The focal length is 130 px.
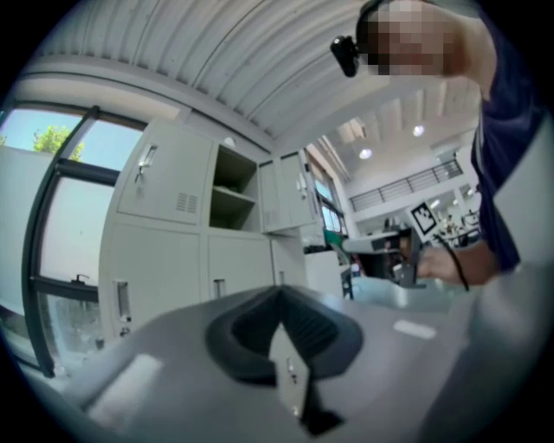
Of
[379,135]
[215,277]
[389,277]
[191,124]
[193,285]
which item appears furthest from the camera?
[379,135]

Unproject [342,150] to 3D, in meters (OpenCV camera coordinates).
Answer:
(2.661, -2.986, 4.749)

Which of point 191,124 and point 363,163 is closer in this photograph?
point 191,124

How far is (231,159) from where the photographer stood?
656mm

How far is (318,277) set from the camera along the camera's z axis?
797mm

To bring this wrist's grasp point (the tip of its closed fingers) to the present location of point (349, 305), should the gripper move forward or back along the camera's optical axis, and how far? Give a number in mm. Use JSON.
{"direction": "back", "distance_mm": 50}

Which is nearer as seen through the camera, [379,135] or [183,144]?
[183,144]

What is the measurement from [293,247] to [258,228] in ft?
0.74

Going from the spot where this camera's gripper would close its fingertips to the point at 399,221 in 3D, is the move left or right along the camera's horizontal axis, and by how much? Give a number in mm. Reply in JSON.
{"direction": "right", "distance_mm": 226}

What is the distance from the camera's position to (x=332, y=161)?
16.511 ft

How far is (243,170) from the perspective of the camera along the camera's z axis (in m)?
0.75

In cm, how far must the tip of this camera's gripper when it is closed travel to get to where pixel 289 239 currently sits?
62.1

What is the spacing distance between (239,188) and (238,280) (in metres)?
0.62

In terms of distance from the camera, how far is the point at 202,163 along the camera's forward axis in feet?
1.51

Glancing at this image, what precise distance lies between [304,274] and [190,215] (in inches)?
26.04

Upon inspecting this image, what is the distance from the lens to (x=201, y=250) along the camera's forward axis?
38.0 cm

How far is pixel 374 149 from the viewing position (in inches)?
188.52

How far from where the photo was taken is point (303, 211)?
0.57 m

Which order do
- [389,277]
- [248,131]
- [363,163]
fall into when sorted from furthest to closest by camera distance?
[363,163] → [248,131] → [389,277]

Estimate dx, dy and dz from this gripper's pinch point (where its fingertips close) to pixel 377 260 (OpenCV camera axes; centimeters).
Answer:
(18.5, 2.2, 10.4)

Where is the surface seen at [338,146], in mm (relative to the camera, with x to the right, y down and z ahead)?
(2384, -3008, 4565)

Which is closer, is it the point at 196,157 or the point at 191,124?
the point at 196,157

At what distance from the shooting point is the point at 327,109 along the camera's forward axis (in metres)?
1.18

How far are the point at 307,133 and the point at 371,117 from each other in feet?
14.12

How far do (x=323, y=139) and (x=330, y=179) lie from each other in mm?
1965

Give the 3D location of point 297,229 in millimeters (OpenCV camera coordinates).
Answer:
(118, 52, 814)

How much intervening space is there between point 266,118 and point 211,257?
173.9cm
